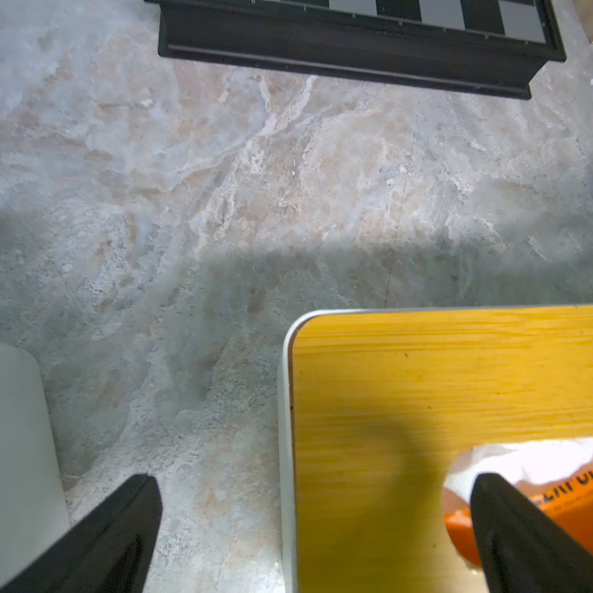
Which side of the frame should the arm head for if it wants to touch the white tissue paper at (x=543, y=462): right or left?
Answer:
right
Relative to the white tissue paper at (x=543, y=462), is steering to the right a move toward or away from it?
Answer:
toward
